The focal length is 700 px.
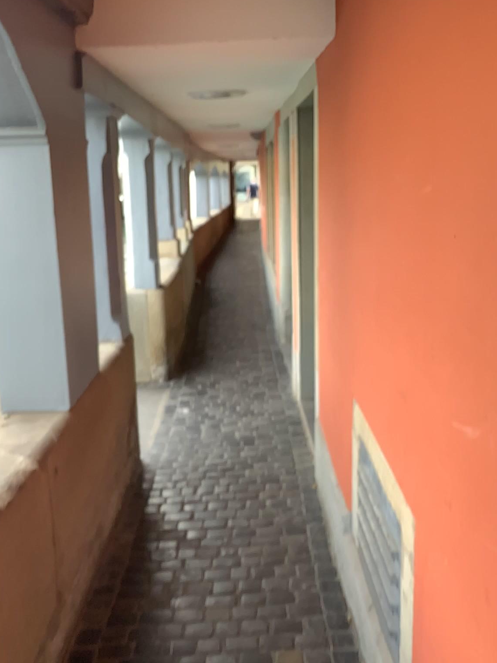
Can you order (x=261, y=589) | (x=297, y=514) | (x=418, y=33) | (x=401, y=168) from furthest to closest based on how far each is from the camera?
(x=297, y=514)
(x=261, y=589)
(x=401, y=168)
(x=418, y=33)

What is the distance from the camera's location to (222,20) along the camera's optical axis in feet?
8.73

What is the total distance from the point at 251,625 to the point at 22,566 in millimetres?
893

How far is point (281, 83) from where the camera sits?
391 cm

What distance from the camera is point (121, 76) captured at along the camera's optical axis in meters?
3.27

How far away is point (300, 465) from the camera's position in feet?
12.5

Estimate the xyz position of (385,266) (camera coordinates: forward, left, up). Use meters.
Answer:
(1.88, -0.37, 0.17)

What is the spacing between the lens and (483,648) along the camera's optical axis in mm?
1102

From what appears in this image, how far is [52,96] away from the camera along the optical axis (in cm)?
232

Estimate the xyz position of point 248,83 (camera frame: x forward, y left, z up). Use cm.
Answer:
(389, 0, 136)

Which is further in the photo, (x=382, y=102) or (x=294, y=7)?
(x=294, y=7)

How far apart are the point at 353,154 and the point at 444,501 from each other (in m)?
1.29

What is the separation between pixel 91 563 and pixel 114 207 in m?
1.69

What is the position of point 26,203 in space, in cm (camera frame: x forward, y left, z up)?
(241, 75, 43)

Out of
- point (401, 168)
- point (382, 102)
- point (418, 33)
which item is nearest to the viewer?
point (418, 33)

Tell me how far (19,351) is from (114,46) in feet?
3.92

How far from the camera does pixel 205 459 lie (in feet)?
13.1

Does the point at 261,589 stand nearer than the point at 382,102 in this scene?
No

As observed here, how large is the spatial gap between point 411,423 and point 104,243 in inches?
85.8

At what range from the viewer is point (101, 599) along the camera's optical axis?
262 cm

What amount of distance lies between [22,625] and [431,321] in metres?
1.35

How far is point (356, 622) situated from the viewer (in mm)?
2289

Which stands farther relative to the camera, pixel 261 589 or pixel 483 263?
pixel 261 589
